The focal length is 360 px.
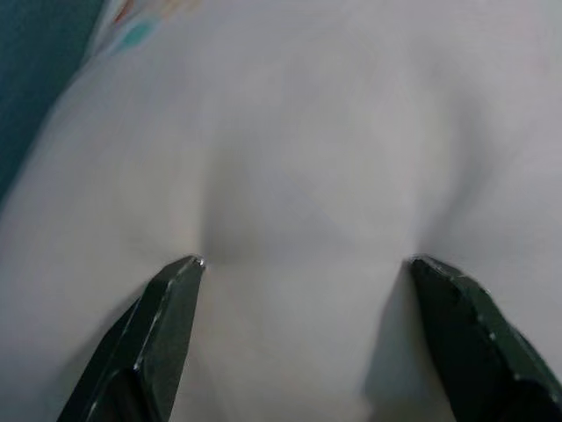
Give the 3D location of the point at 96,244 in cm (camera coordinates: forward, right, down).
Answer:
(11.0, -5.7, 1.1)

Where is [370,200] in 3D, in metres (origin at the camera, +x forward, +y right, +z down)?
(0.106, 0.026, -0.003)

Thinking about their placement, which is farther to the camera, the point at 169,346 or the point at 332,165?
the point at 332,165

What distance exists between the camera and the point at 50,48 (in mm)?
264

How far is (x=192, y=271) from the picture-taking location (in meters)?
0.101

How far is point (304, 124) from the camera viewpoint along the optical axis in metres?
0.119

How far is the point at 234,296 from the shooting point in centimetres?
10.3

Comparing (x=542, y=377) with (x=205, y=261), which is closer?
(x=542, y=377)

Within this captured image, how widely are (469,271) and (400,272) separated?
2.0cm

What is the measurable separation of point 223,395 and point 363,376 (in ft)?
0.124

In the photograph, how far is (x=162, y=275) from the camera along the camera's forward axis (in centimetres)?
9.4

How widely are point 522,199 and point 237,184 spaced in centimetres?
8.5

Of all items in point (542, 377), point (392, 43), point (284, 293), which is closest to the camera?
point (542, 377)

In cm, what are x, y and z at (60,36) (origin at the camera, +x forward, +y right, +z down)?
(27.7, -17.2, -13.5)

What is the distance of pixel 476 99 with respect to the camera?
0.116 m

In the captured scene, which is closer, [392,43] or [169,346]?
[169,346]

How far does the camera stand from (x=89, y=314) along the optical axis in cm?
10.3

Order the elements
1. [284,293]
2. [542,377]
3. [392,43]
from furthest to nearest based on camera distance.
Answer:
[392,43] → [284,293] → [542,377]

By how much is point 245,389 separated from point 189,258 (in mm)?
39

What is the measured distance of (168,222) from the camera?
4.55 inches

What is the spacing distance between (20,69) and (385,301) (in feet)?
0.860

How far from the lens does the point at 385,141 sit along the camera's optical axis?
0.111 m

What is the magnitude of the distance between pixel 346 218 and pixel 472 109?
57mm
